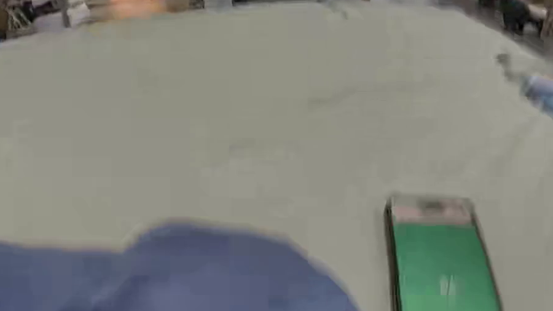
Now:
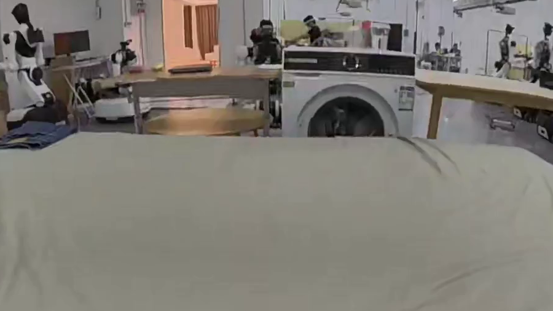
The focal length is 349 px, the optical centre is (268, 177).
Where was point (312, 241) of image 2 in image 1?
[184, 81]
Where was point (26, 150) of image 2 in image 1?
out of view
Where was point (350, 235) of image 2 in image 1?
[226, 73]
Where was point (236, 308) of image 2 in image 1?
[87, 145]
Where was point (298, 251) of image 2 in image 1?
[166, 91]
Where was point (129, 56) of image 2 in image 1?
out of view
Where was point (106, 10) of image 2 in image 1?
out of view
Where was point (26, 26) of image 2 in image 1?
out of view
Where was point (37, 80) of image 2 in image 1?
out of view
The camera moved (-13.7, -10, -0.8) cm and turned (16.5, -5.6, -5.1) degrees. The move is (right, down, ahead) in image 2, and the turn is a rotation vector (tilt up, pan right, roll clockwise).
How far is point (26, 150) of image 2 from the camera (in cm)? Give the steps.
Same point in image 1: out of view, so can't triangulate
Depth ~ 99.2 cm
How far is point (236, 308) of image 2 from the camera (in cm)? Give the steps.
Same point in image 1: (87, 145)
Lens distortion: too large to triangulate
Depth ~ 39.6 cm
